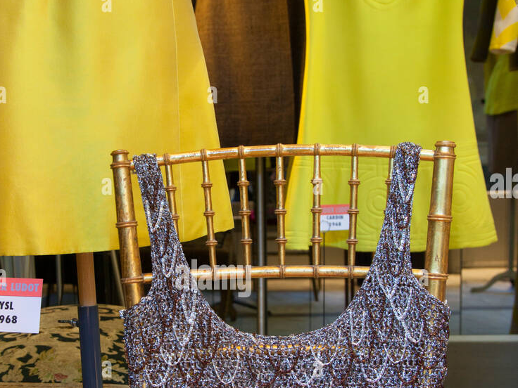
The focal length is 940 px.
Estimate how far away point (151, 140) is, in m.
1.18
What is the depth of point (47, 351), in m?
1.51
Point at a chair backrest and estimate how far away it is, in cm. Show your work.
Location: (244, 215)
Edges: (118, 218), (450, 209)
Size in pixels = √((450 - 118)² + (218 - 209)²) = 332 px
Real size ≈ 38.5 cm
Distance from the camera = focal length × real size / size in pixels = 940 × 38.5 / 332 = 109.0 cm
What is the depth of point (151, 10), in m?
1.17
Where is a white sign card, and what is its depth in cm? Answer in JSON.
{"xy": [6, 304], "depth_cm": 112.7}
